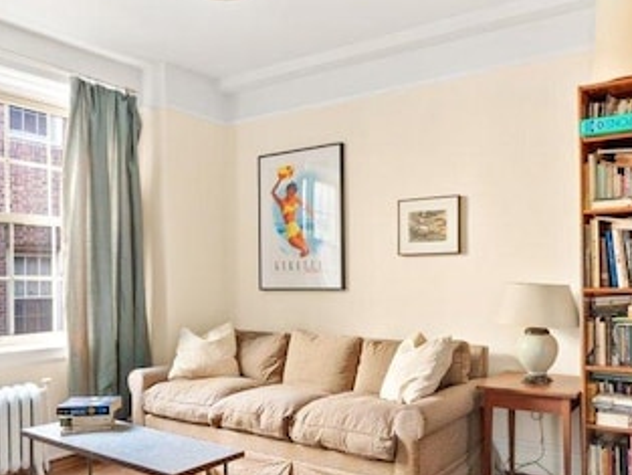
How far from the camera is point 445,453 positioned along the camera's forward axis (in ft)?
9.71

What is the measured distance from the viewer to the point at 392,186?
4075mm

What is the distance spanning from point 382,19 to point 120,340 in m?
2.74

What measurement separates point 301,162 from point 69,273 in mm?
1757

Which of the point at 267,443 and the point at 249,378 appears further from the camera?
the point at 249,378

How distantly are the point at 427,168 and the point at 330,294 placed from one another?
1.15 meters

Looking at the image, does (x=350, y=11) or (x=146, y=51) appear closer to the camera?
(x=350, y=11)

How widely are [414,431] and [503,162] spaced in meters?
1.74

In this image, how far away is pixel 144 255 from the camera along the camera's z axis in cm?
454

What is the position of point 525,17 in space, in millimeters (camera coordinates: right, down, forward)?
(1213, -1259, 3431)

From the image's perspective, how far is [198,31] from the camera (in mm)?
3972

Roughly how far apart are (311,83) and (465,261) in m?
1.81

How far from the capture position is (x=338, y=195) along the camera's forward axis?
4.31m

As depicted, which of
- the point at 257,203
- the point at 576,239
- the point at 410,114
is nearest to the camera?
the point at 576,239

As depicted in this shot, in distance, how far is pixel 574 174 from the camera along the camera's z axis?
130 inches

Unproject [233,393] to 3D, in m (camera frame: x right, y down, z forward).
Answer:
(-0.49, 0.95, 3.69)

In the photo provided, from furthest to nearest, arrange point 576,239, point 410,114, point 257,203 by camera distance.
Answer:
point 257,203 > point 410,114 > point 576,239

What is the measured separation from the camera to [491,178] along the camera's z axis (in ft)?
11.9

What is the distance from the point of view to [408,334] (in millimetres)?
3968

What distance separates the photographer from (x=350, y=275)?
4251 millimetres

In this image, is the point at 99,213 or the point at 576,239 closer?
the point at 576,239

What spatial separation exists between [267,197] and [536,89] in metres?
2.17

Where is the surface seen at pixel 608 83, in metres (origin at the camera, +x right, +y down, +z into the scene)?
(1.41, -0.73, 2.81)
